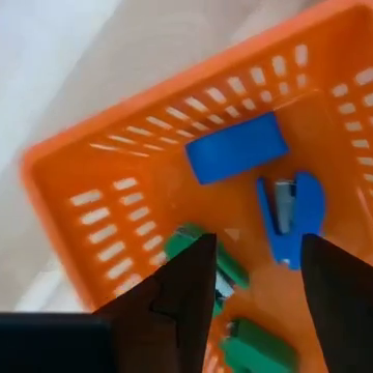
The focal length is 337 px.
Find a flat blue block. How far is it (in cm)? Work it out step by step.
Location: (233, 147)
Opposite edges: (192, 166), (281, 132)
Span in the image = sqrt((281 - 192)^2 + (166 - 132)^2) = 95 px
True span ≈ 3.6 cm
Distance from the camera = focal length * true span / span in the image = 337 * 3.6 / 95 = 12.8 cm
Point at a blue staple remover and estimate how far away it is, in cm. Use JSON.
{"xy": [291, 210], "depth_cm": 13.3}
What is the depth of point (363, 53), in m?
0.092
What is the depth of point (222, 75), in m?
0.092
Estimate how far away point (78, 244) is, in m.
0.112
